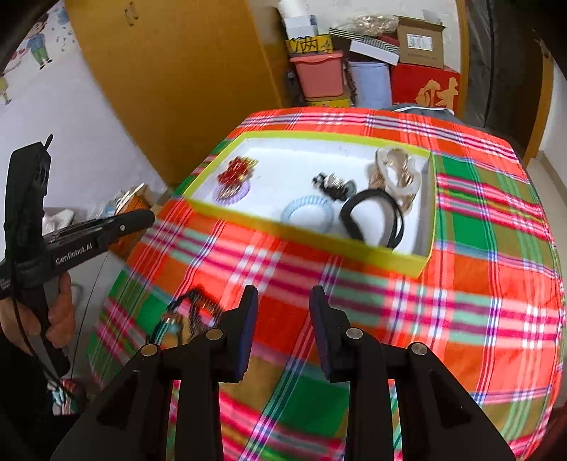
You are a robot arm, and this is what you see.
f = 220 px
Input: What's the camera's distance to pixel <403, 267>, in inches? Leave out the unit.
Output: 6.1
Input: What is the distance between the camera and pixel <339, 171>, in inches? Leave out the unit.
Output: 10.0
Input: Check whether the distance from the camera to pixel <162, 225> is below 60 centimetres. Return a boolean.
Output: true
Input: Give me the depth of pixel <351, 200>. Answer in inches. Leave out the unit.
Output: 7.8
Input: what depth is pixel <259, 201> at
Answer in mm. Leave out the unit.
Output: 256
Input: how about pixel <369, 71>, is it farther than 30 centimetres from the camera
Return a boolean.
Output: true
